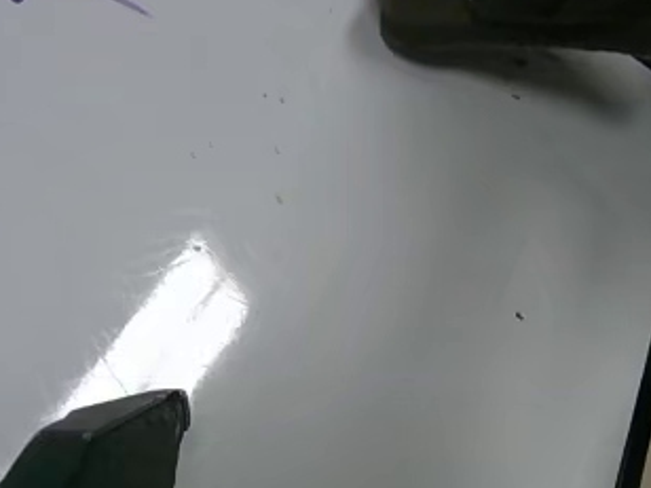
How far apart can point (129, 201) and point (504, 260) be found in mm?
69

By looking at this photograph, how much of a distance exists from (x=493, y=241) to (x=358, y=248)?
2.9cm

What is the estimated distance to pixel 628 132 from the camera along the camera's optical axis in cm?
19.5

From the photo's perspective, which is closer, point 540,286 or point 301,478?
point 301,478

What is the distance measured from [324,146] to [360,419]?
2.18 inches

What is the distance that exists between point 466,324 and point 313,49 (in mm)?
65

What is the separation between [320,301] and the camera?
0.457 feet

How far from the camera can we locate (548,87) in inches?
7.59

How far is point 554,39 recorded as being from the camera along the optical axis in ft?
0.544

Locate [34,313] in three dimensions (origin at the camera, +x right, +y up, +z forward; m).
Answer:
(-0.041, -0.010, 0.121)

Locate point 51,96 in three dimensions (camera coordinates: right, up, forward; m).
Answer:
(-0.045, 0.024, 0.145)

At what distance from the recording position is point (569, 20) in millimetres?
161

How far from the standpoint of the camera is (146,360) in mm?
122

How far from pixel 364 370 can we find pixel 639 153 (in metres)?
0.097

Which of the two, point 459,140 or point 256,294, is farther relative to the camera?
point 459,140

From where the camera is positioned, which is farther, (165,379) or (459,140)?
(459,140)

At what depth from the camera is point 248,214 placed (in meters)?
0.145

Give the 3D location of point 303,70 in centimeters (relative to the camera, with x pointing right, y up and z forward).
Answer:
(-0.4, 3.4, 17.0)

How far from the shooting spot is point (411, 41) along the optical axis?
180 millimetres

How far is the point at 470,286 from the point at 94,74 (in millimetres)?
75

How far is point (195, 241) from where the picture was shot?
0.452 feet
